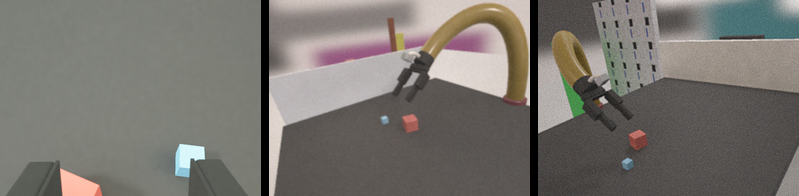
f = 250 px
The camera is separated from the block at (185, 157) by 24cm.
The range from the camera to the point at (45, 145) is 26cm.
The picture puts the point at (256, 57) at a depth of 34cm.
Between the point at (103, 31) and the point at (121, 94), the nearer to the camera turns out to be the point at (121, 94).
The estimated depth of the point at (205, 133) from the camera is 28cm.
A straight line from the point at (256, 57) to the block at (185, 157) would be 19cm long.
